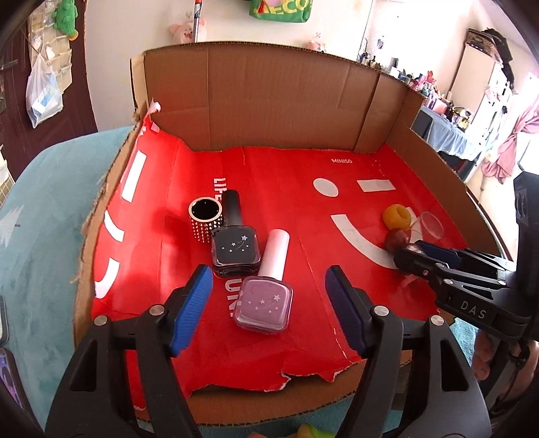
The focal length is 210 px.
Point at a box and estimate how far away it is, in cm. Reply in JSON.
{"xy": [221, 96], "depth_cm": 19.8}
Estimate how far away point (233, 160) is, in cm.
23.8
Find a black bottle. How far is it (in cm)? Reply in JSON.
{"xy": [234, 244], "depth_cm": 14.5}
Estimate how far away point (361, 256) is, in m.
0.18
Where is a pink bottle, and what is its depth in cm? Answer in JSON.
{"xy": [262, 309], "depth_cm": 11.9}
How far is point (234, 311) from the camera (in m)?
0.12
